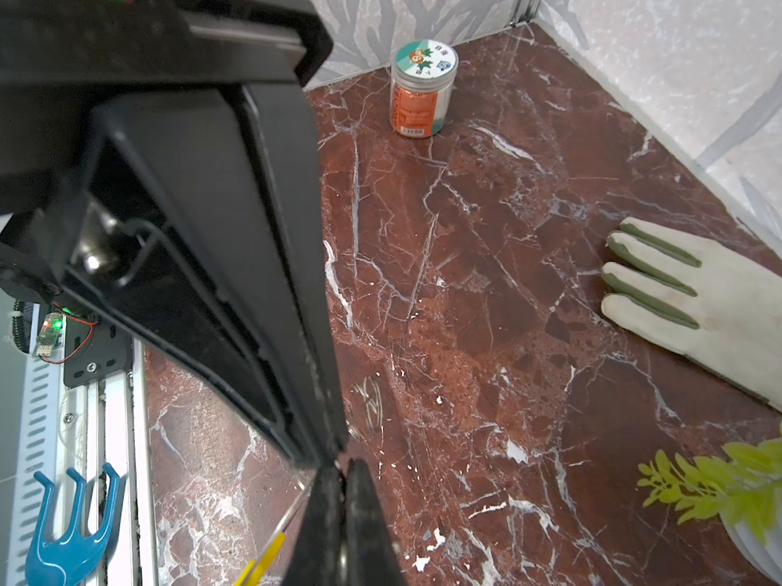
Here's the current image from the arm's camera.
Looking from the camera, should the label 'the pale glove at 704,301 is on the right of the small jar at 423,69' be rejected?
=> no
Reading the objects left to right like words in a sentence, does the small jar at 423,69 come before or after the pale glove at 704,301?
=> before
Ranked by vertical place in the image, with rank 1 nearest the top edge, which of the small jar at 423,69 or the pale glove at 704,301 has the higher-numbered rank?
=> the pale glove
